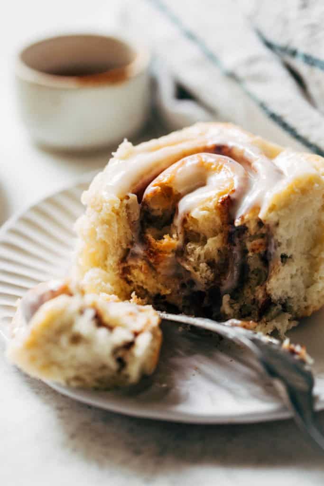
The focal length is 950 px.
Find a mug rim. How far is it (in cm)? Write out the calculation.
Location: (86, 78)
Opposite edges: (14, 70), (148, 61)
Apparent size = √((148 - 14)² + (70 - 61)²) = 134 px
Actual size ≈ 7.1 cm
Distance = focal length · actual size / apparent size = 950 · 7.1 / 134 = 50.3 cm
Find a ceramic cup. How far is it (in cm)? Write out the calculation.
Location: (82, 91)
Opposite edges: (17, 93), (148, 88)
Apparent size = √((148 - 17)² + (93 - 88)²) = 131 px
Actual size ≈ 7.0 cm
Distance = focal length · actual size / apparent size = 950 · 7.0 / 131 = 50.8 cm
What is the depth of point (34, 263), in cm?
42.7
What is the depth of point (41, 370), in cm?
35.3
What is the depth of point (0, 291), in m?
0.404
